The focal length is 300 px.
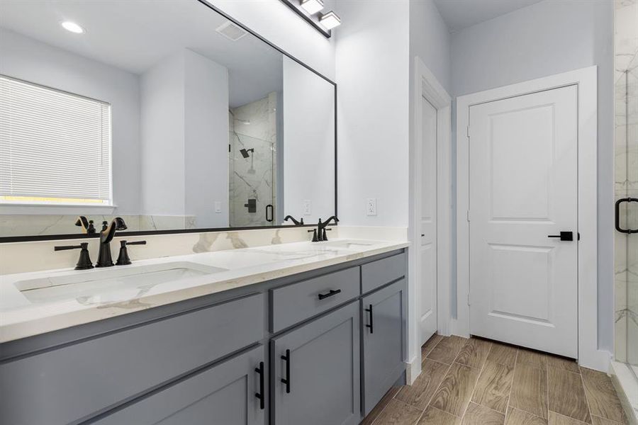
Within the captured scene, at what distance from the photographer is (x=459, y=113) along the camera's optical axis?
2611 millimetres

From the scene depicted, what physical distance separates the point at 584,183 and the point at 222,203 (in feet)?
7.91

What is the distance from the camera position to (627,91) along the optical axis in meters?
1.81

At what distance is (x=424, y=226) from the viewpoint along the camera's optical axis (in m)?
2.39

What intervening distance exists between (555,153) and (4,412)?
2.94 m

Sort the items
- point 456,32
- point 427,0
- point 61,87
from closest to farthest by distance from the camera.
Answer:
1. point 61,87
2. point 427,0
3. point 456,32

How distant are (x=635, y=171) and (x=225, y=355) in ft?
7.83

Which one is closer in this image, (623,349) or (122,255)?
(122,255)

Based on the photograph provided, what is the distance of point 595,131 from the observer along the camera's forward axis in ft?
6.78

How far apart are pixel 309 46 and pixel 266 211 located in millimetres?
1188

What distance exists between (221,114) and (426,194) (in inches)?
65.7

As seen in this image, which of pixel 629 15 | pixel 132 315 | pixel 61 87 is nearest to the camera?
pixel 132 315

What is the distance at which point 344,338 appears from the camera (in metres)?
1.29

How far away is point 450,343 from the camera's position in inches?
96.8

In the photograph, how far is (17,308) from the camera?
554 millimetres

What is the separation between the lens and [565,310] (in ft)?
7.14

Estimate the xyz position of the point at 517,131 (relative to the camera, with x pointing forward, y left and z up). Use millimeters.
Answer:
(2377, -1562, 640)

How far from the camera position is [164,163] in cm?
126

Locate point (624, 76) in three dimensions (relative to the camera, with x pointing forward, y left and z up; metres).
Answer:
(1.82, -1.84, 0.82)

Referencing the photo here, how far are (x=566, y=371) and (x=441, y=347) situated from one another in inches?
30.8

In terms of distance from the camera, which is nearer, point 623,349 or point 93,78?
point 93,78

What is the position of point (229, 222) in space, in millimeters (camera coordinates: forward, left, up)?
(1525, 454, -48)

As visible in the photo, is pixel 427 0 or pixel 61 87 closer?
pixel 61 87
